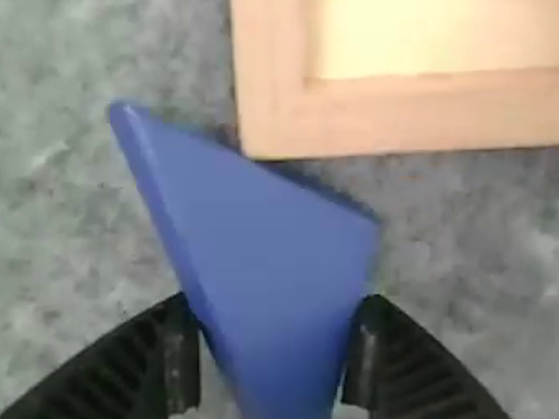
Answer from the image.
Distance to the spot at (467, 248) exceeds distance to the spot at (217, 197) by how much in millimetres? 23 millimeters
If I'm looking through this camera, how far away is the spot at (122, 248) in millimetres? 130 millimeters
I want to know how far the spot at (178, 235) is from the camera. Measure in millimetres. 115 millimeters
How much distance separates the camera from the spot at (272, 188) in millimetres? 117 millimeters
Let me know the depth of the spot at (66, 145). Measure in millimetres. 120 millimeters
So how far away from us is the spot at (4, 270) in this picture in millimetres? 129 millimeters
